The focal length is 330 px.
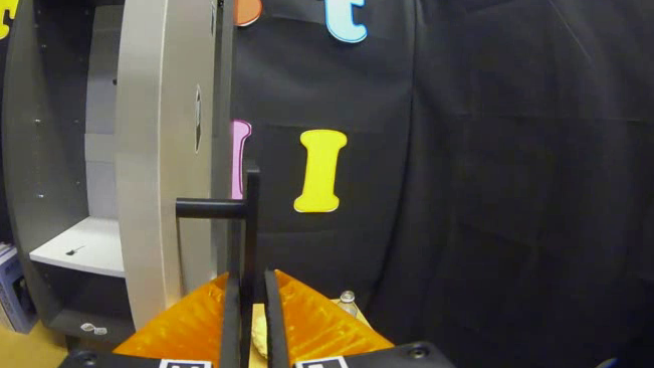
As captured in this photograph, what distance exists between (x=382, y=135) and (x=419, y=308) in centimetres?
67.4

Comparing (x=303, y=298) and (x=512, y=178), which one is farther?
(x=512, y=178)

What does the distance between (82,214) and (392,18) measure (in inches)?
45.33

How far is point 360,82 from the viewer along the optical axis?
3.247 feet

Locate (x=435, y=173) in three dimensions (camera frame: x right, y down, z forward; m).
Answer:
(0.345, -0.028, 1.007)

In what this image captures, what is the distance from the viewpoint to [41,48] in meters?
0.36

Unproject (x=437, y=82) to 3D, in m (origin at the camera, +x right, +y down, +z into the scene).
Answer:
(0.371, -0.351, 0.978)

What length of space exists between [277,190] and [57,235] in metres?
0.63

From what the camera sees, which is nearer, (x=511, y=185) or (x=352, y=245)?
(x=511, y=185)

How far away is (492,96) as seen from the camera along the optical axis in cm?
81.2

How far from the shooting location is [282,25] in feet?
2.81

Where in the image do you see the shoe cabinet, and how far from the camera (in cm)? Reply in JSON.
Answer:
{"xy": [55, 127], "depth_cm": 46.4}

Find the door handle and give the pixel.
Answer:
[246,236]

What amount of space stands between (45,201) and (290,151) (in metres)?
0.68

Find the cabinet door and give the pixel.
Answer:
(163, 66)

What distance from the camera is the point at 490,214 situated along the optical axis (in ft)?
2.73

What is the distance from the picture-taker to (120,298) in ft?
1.98

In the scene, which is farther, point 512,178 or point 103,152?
point 512,178

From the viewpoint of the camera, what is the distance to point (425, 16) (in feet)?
3.23

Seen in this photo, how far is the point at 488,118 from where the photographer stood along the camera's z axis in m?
0.83
